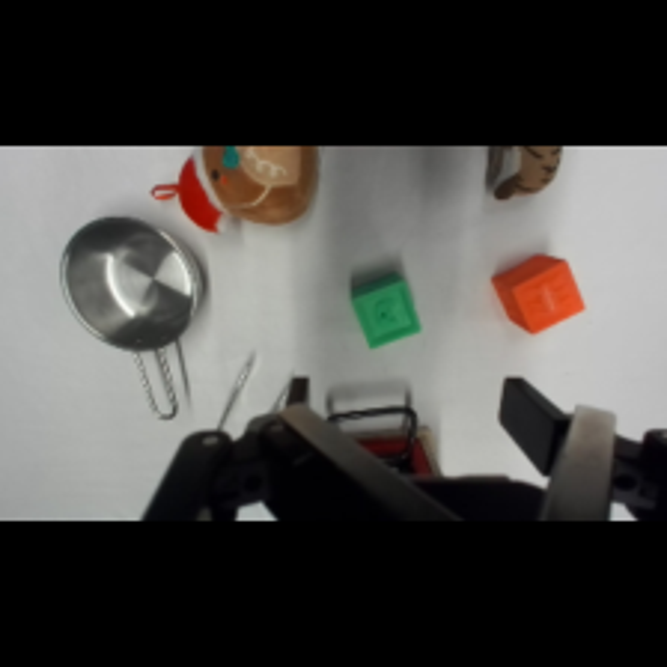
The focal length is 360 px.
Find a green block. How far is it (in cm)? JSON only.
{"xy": [385, 308], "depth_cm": 35.5}
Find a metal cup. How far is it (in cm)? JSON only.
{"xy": [132, 284], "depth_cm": 39.7}
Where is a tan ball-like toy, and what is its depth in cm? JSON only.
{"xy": [266, 180], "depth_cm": 29.2}
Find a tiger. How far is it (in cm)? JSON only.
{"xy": [522, 168], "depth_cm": 30.7}
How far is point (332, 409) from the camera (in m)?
0.438
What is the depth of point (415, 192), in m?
0.368
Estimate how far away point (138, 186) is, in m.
0.369
